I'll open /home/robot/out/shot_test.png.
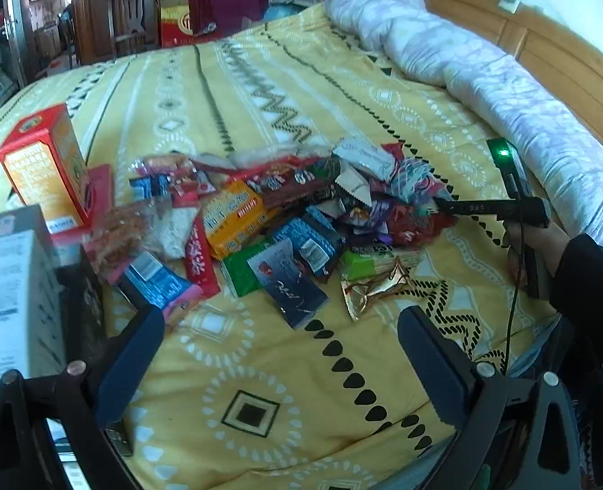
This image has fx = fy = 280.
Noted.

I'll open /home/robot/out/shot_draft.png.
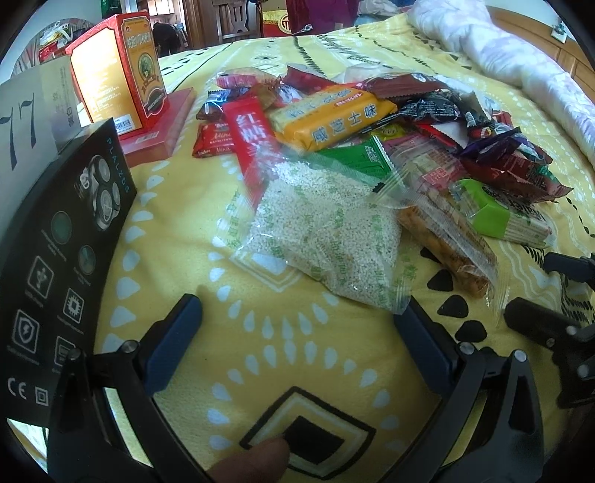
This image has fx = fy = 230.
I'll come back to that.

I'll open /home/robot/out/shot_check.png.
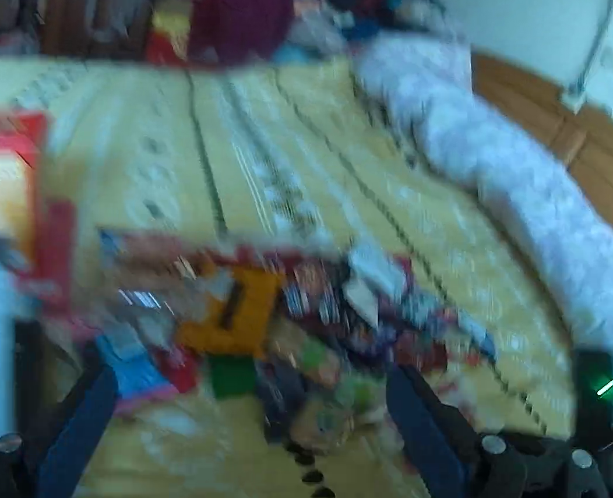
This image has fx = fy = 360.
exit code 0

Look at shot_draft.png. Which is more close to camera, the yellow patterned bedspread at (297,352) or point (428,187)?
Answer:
the yellow patterned bedspread at (297,352)
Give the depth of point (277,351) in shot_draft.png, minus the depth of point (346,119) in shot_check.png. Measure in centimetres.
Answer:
-103.1 cm
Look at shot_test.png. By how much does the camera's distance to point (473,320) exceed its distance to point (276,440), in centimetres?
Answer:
8.5 cm
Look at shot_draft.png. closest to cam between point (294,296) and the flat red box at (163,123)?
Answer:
point (294,296)
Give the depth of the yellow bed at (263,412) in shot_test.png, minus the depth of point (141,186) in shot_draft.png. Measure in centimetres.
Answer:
4.3 cm
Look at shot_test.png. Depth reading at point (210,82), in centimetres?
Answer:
59.3 cm
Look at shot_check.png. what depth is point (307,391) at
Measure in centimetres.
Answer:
29.1 cm
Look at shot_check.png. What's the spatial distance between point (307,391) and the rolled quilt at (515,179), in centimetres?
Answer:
70.6 cm
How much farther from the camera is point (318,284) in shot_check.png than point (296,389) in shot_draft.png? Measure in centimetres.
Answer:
26.7 cm
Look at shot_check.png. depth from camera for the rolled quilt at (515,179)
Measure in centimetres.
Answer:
71.6 cm
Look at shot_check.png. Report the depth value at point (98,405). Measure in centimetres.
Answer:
8.5 cm
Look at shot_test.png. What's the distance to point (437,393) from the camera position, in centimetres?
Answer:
7.4 cm
